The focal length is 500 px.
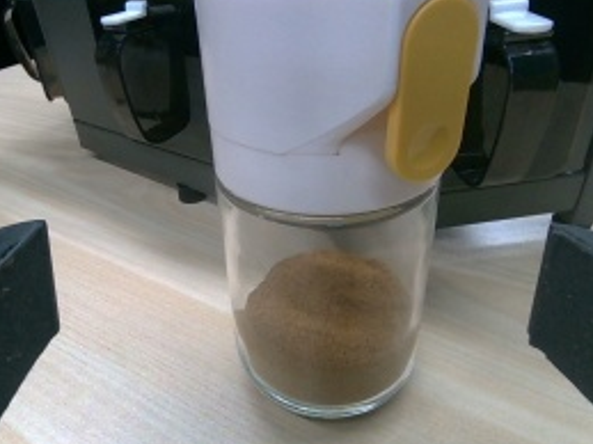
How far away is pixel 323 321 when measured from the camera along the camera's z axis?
136mm

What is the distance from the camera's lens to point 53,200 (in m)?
0.282

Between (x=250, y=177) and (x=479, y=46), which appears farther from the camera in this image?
(x=250, y=177)

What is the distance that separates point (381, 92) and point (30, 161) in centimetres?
31.0

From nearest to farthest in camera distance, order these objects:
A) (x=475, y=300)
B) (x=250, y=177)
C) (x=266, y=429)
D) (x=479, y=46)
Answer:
(x=479, y=46), (x=250, y=177), (x=266, y=429), (x=475, y=300)

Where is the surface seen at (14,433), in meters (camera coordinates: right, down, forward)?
(-0.093, 0.070, 0.157)

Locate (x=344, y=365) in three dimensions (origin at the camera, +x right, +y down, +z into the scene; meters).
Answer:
(0.013, 0.041, 0.147)

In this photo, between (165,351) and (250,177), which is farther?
(165,351)

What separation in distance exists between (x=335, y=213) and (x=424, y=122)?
30 millimetres

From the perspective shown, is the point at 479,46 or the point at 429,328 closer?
the point at 479,46

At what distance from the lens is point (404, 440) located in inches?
6.22

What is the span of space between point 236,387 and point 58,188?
0.629 ft

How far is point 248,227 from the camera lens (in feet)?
0.417

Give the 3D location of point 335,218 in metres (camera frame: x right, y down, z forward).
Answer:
(0.009, -0.001, 0.116)

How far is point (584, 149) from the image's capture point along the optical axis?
23.1cm

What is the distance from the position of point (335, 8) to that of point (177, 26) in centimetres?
14.5

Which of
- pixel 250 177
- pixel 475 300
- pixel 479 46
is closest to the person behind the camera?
pixel 479 46

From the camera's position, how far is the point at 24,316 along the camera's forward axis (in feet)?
0.250

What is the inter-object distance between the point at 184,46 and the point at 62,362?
0.464ft

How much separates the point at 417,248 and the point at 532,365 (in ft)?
0.272

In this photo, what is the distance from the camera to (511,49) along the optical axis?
168 mm

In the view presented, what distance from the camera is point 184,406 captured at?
168mm

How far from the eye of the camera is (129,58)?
21.3 cm
